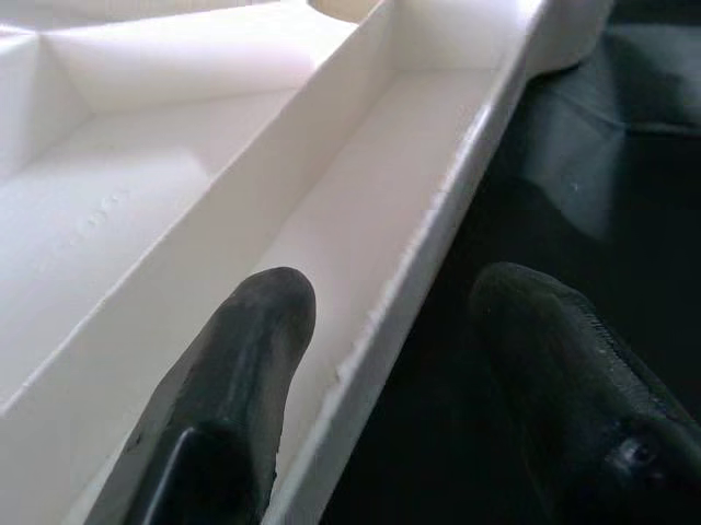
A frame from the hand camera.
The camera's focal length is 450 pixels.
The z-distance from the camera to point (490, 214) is 14.6 centimetres.
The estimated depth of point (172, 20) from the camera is 16.8 centimetres.
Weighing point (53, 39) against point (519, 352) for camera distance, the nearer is point (519, 352).
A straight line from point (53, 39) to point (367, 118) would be 13.1 centimetres long.
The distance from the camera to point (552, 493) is 6.1 centimetres.
